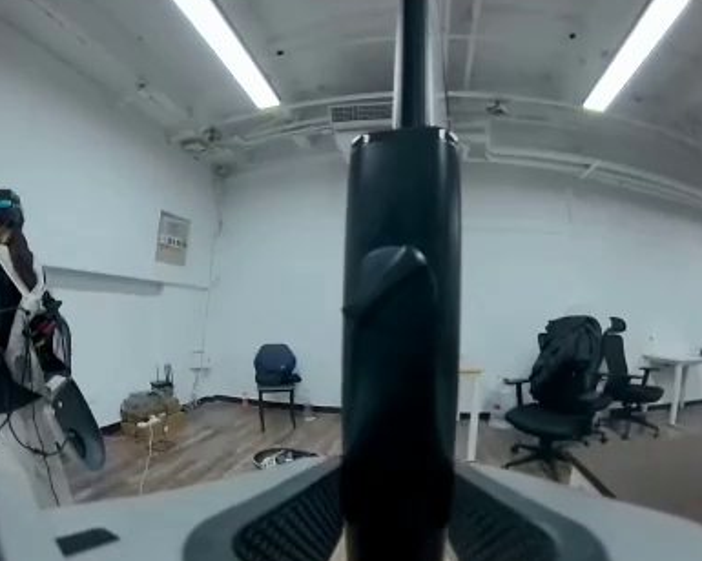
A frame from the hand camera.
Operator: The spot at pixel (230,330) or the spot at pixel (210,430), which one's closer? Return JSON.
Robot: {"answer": "spot at pixel (210,430)"}
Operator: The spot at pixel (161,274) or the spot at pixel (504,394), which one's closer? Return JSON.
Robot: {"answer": "spot at pixel (504,394)"}
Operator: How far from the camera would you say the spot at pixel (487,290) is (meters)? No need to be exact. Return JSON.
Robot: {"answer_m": 2.6}
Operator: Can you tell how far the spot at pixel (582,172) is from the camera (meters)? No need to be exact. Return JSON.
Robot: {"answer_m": 2.1}
